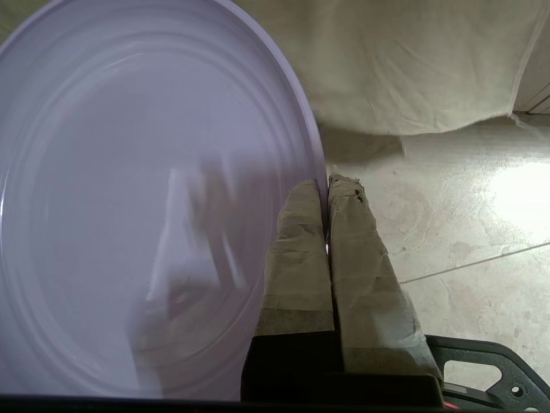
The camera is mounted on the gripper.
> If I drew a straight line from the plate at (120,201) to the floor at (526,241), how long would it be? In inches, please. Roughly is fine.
about 24 inches
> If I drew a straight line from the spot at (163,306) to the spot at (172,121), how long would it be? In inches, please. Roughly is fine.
about 4 inches
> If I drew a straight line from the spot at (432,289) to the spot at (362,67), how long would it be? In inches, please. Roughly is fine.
about 17 inches
